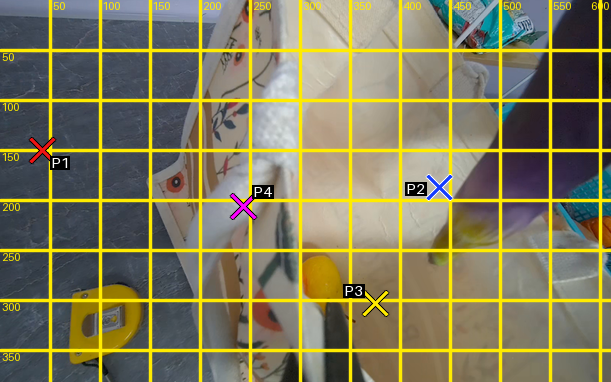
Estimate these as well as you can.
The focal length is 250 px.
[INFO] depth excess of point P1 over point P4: 24.0 cm
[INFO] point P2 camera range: 24.4 cm
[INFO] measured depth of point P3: 28.8 cm
